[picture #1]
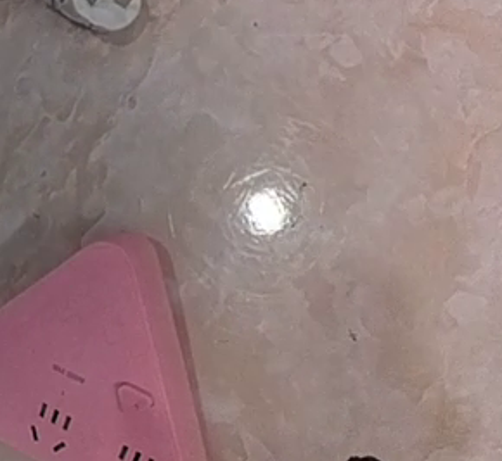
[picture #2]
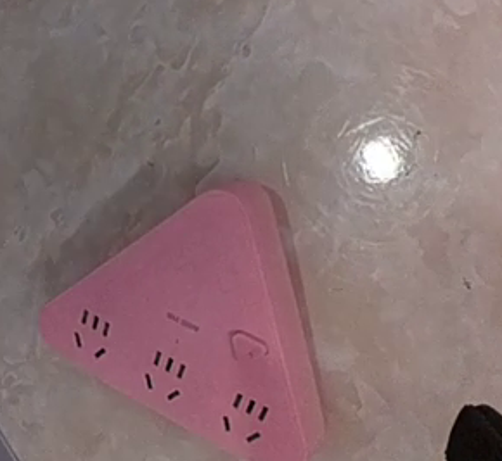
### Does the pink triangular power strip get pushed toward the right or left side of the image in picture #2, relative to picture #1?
Right

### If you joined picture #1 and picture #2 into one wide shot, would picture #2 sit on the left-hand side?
Yes

